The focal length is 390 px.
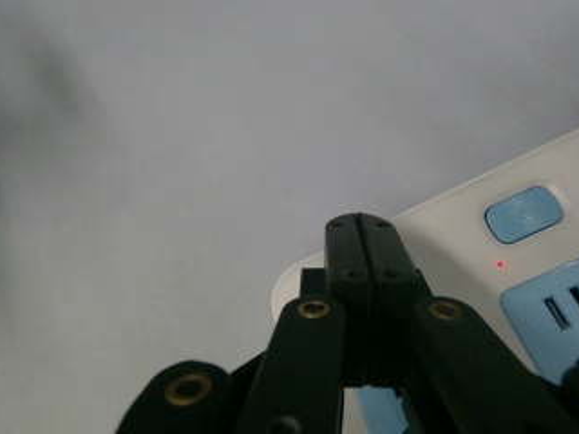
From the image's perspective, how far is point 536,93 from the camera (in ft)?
0.45

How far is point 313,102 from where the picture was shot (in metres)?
0.17

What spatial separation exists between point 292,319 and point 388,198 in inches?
3.50

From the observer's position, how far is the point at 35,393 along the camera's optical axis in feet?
0.56

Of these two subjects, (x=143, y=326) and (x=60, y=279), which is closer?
(x=143, y=326)

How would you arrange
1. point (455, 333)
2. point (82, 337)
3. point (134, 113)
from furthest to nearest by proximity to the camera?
point (134, 113), point (82, 337), point (455, 333)

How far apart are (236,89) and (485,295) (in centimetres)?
14.5

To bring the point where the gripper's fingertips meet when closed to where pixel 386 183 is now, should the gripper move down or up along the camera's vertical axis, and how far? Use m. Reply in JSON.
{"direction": "up", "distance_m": 0.019}

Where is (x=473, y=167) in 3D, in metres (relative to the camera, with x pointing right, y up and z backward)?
(0.066, 0.018, -0.136)

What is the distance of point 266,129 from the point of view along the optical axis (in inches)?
6.89

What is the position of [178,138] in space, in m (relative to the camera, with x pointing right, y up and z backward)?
(-0.053, 0.038, -0.192)

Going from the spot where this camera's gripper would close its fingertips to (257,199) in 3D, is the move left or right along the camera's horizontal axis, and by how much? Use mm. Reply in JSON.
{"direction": "left", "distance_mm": 29}

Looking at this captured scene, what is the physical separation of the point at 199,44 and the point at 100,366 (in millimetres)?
161

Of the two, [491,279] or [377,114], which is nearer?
[491,279]

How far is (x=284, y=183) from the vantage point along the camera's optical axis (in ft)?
0.53

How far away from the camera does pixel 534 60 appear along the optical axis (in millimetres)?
142

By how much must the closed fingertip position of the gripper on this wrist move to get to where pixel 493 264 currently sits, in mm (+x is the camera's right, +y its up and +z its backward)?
(36, -6, 15)

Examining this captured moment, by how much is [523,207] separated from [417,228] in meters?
0.03

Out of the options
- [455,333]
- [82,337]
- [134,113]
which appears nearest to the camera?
[455,333]

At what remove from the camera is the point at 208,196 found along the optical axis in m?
0.17

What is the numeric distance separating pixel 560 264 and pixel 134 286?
15.5cm

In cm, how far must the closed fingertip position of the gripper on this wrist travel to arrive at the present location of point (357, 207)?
3.8

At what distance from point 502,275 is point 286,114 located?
0.11m

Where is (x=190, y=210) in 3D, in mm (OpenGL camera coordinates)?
(-42, 3, -174)

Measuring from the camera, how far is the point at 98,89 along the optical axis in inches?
8.94

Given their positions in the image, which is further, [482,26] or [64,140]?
[64,140]

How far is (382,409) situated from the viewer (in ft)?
0.27
